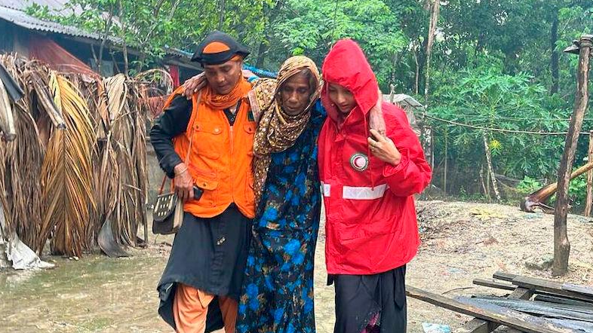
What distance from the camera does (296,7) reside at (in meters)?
15.2

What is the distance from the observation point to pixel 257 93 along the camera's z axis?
110 inches

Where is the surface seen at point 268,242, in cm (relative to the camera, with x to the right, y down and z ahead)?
(-13, 35, 276)

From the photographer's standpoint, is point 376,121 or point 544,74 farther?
point 544,74

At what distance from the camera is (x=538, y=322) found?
11.5 feet

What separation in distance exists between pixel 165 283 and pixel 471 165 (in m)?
12.7

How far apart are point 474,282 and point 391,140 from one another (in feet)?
9.10

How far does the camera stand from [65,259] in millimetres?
6055

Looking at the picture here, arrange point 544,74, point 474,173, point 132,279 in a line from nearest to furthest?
1. point 132,279
2. point 474,173
3. point 544,74

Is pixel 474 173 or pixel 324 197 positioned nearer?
pixel 324 197

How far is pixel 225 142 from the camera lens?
2784 mm

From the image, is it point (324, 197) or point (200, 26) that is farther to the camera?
point (200, 26)

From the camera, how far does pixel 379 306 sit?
2.65m

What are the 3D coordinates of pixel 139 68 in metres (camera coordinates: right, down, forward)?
(-3.20, -2.00, 12.00)

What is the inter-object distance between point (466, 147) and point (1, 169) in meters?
11.0

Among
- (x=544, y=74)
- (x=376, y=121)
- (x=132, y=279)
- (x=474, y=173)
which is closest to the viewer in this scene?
(x=376, y=121)

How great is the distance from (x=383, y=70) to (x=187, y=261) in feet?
43.6

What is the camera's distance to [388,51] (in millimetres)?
15135

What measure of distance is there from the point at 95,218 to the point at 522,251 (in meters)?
5.13

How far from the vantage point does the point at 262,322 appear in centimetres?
289

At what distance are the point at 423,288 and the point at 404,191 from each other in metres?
3.75

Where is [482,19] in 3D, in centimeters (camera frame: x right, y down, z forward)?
(518, -409, 1647)

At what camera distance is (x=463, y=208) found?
31.1 feet
